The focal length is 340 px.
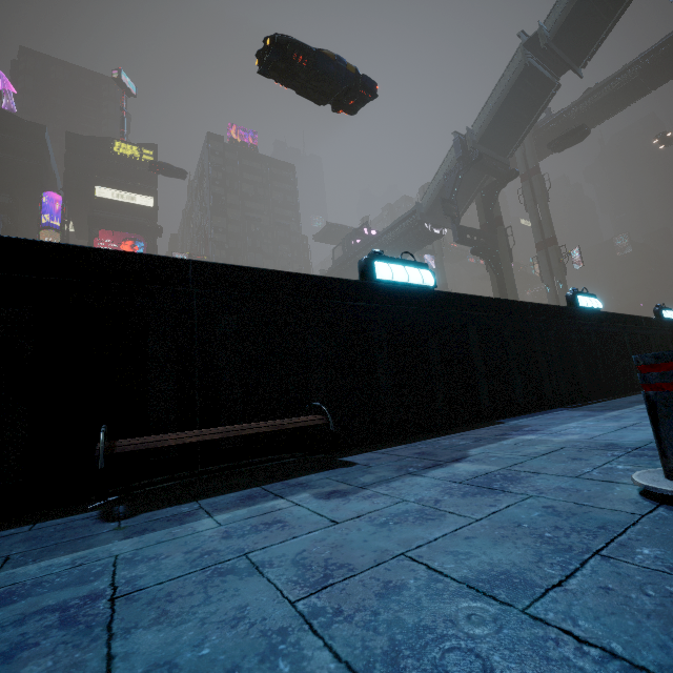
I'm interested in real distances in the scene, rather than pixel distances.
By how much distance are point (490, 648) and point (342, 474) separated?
1.81 metres

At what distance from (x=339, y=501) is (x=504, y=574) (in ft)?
3.29

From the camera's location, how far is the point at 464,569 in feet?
3.35

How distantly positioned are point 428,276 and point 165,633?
4.78 m

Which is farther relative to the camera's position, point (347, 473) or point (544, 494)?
point (347, 473)

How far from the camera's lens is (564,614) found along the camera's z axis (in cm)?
78

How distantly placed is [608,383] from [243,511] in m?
8.29

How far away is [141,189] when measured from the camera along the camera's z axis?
53312 mm

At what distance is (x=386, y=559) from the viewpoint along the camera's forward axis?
113 centimetres

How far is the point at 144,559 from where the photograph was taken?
1326 mm

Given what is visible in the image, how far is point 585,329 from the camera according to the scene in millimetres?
7141

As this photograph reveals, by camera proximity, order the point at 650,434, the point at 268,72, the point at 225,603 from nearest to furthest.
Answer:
the point at 225,603, the point at 650,434, the point at 268,72

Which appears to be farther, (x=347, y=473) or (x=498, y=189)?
(x=498, y=189)

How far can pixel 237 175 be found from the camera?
63.6 meters

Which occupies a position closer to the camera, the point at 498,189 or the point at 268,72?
the point at 268,72

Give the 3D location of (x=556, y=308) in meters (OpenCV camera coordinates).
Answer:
(4.58, -0.58, 6.99)

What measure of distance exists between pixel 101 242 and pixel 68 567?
57850 mm

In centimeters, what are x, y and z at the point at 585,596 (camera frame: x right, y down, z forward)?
(62, 65, 84)

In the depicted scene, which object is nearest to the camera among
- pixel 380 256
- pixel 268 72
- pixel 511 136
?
pixel 380 256

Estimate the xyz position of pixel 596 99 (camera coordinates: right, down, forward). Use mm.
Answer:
(27965, -25479, 36156)

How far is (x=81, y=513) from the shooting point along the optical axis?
6.95ft

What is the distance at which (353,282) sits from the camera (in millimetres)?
4250

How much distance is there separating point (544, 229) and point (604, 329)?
1490 inches
